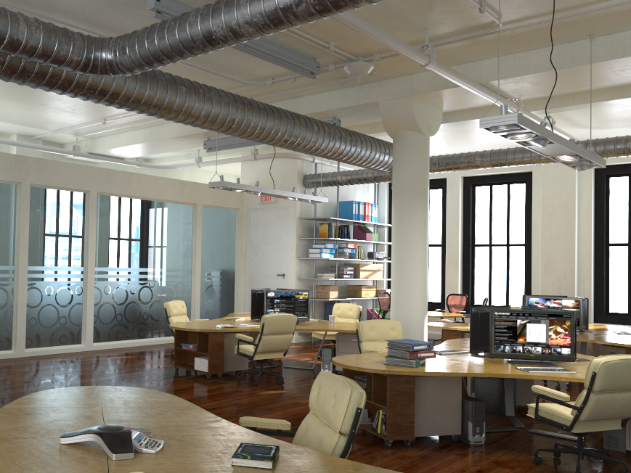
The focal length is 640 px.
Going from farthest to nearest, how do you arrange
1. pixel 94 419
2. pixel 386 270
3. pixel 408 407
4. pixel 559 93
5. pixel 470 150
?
pixel 386 270 → pixel 470 150 → pixel 559 93 → pixel 408 407 → pixel 94 419

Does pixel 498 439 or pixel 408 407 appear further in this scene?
pixel 498 439

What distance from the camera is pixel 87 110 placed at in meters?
11.2

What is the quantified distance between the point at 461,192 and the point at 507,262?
194 centimetres

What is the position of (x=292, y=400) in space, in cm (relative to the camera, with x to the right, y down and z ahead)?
(-29, 205, 813)

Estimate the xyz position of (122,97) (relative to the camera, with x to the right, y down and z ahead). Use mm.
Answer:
(-1973, -1445, 6434)

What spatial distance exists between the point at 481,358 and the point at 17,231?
7543 mm

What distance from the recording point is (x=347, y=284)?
53.4 feet

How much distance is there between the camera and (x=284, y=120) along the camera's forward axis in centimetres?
864

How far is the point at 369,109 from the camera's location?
33.9 ft

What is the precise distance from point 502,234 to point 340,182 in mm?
9759

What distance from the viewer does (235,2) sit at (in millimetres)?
4697

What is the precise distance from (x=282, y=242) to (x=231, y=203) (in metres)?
1.54

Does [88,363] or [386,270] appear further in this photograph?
[386,270]

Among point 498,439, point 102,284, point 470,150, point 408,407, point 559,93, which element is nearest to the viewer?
point 408,407

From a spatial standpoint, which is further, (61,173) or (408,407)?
(61,173)

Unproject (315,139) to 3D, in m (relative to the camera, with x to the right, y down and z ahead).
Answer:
(-0.02, -1.36, 9.28)

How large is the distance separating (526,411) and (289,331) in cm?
305

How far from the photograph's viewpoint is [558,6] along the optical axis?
7.36 metres

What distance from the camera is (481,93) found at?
9.17m

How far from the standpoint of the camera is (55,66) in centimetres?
531

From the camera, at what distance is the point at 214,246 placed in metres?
14.6

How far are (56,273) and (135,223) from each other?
213 centimetres
